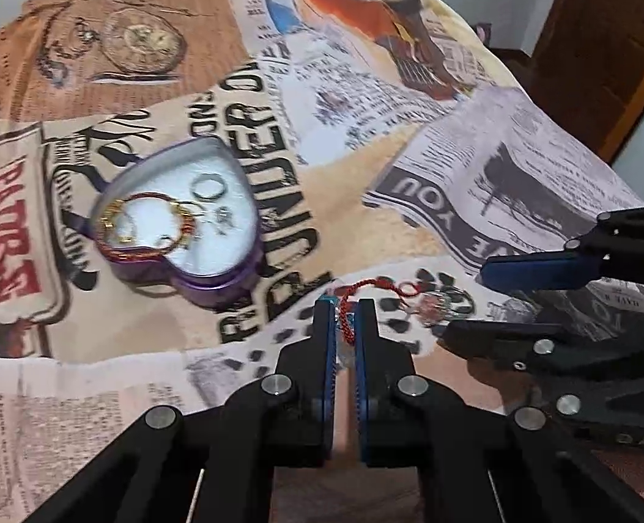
Prompt: Find the distance between the cloth at (469, 166) and the camera.
Response: 23.5 cm

Prompt: Less than 40 cm between the lens and the point at (61, 392)? Yes or no?
Response: yes

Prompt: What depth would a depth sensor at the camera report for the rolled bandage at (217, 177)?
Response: not found

Prompt: Estimate depth: the point at (224, 254).
Response: 18.8 cm

Prompt: Does the small charm at (435, 303) lie beyond 7.4 cm of the camera? Yes or no?
Response: yes

